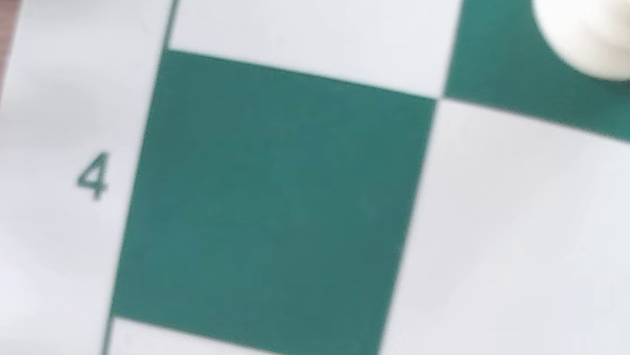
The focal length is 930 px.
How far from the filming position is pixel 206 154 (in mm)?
124

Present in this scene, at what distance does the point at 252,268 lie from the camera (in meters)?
0.12

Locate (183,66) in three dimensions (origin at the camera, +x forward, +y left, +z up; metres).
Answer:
(0.125, 0.018, 0.015)

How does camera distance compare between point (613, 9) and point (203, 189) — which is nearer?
point (613, 9)

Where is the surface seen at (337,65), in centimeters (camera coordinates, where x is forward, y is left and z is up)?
(12.2, -0.3, 1.5)

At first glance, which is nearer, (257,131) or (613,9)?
(613,9)

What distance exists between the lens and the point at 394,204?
0.12 meters

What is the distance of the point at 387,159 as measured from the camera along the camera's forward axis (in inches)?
4.78

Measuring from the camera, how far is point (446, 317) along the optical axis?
120 millimetres

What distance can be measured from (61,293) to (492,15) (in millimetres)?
71

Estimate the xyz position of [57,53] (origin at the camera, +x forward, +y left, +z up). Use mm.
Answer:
(127, 36, 18)

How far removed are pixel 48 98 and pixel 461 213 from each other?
59 millimetres

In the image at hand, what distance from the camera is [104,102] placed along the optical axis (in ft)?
0.41

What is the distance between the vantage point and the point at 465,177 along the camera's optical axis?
12.0cm

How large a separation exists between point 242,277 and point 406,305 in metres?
0.02

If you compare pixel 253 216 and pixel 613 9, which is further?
pixel 253 216

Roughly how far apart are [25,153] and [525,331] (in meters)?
0.07

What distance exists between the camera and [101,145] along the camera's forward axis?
12.6 centimetres

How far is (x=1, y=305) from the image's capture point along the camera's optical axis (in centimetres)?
12.8

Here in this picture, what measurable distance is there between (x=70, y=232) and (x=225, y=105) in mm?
28
